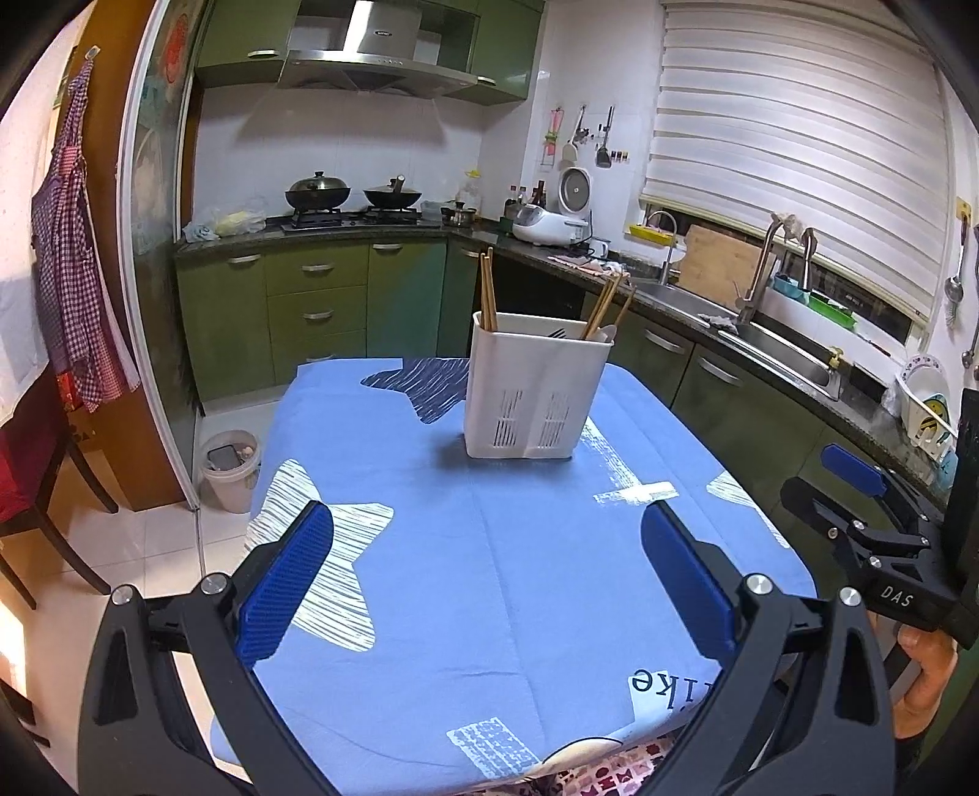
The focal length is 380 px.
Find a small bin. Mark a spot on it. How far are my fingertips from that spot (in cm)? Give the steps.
Where the fingertips would meet: at (485, 499), depth: about 13.1 cm
Small bin: at (532, 385), depth: about 38.1 cm
Forward = object depth - fingertip depth = 38.1 - 13.1 = 25.0 cm
Right of the fingertips: about 4.6 cm
Down from the fingertips: about -5.1 cm
Straight-line distance = sqrt(forward^2 + right^2 + down^2) = sqrt(25.0^2 + 4.6^2 + (-5.1)^2) = 25.9 cm
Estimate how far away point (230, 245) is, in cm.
113.9
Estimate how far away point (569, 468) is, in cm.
43.7
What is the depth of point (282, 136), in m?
1.357
